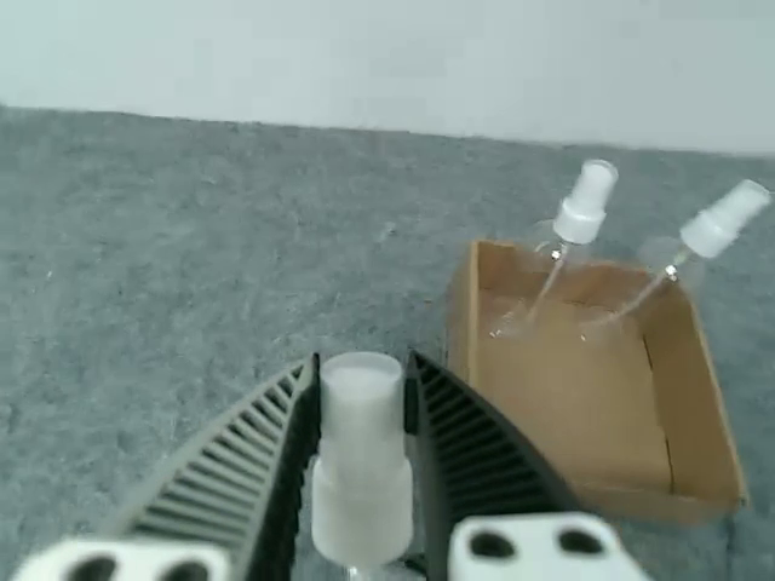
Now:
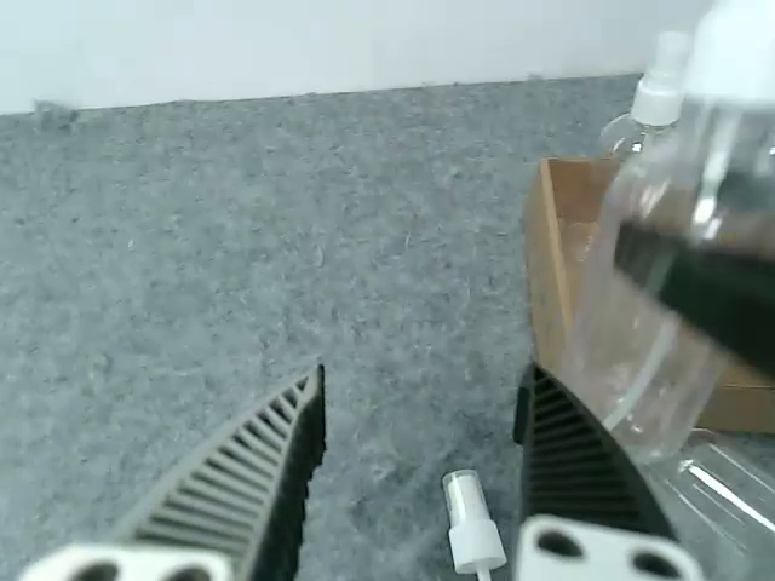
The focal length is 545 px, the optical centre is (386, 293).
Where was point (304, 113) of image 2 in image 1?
[247, 144]
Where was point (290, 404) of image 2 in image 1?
on the gripper
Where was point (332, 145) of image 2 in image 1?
[272, 185]
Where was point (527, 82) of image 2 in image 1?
[470, 140]
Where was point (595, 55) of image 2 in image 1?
[537, 122]
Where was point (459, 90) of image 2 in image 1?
[405, 139]
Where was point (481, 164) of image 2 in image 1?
[417, 223]
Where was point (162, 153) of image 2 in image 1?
[91, 172]
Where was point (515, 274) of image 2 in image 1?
[436, 345]
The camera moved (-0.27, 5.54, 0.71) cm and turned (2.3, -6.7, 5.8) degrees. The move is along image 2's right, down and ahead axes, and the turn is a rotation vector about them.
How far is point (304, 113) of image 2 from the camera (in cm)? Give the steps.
Match in image 1: (247, 144)
Lens distortion: small
Without the rotation = (247, 144) rotated by (-2.3, 6.7, -5.8) degrees = (301, 182)
Shift in y = 182 − 113 = 69 px
Pixels from centre = 182 − 293 = -111 px
Depth = (focal length × move down − pixels from centre × move ahead) / shift = (545 × 5.54 − (-111) × 0.71) / 69 = (3019.3 − (-78.81)) / 69 = 3098.11 / 69 = 44.9 cm
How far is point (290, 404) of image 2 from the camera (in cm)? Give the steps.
Match in image 1: it moves with the camera, so can't triangulate
Depth by eye ≈ 11.0 cm
